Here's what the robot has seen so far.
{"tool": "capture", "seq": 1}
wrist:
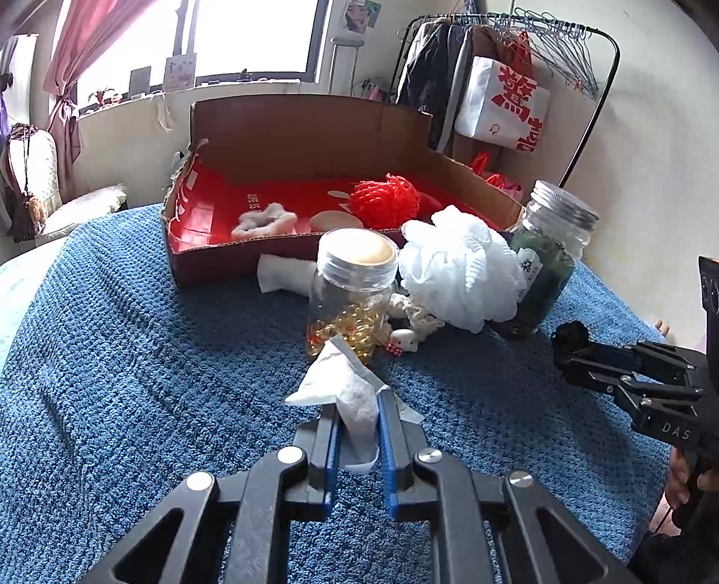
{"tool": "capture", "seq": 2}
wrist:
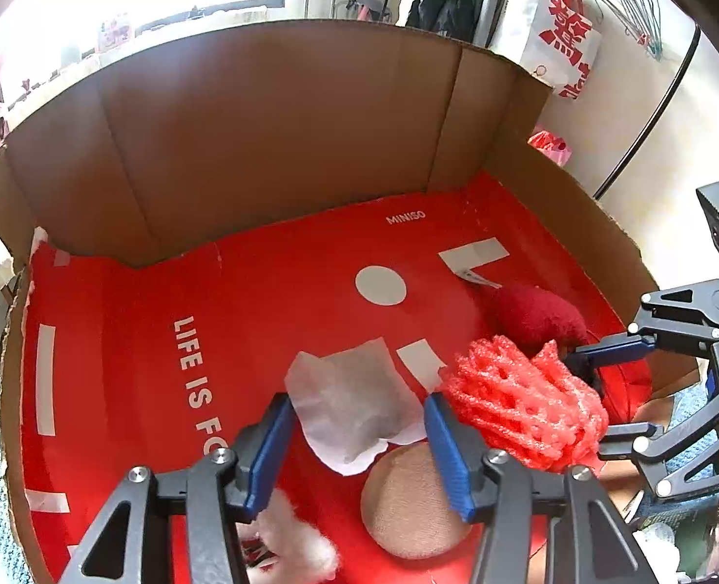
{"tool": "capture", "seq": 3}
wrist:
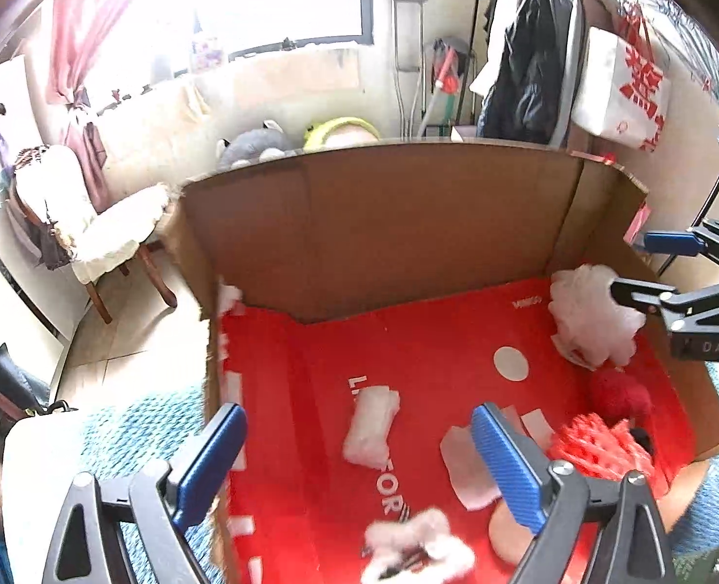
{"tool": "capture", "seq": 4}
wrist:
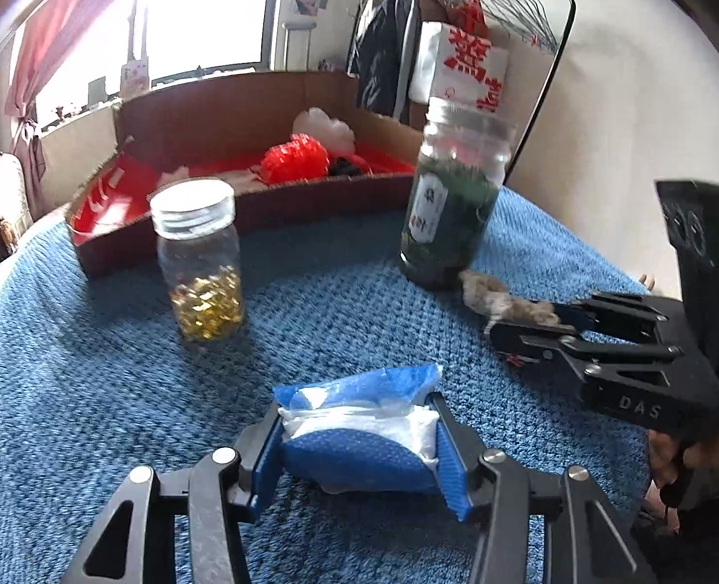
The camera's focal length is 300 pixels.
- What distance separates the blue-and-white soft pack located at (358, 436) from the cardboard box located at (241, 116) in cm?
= 45.5
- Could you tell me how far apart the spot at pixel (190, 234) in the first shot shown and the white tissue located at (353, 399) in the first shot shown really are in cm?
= 20.9
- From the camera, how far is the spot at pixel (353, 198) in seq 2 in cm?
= 22.2
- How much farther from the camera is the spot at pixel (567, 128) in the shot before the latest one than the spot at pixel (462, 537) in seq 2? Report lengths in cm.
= 50.5
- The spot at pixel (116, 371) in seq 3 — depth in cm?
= 101.9
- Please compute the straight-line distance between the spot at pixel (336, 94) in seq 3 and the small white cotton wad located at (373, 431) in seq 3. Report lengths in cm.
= 149.9
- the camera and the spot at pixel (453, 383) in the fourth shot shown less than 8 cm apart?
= No.
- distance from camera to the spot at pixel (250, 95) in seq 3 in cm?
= 114.2
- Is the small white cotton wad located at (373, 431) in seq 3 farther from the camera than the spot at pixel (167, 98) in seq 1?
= No.
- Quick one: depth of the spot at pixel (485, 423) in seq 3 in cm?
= 9.6
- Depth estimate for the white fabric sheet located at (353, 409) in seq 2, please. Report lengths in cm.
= 12.3
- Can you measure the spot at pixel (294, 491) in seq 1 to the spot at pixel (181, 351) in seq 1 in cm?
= 14.1
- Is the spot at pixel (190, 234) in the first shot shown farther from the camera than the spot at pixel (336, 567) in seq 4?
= Yes.
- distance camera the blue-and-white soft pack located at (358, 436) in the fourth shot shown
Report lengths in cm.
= 9.2
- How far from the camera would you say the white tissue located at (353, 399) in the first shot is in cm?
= 10.8
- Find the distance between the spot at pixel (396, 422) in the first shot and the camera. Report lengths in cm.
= 9.3
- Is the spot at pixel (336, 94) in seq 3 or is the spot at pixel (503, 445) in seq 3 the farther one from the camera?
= spot at pixel (336, 94) in seq 3
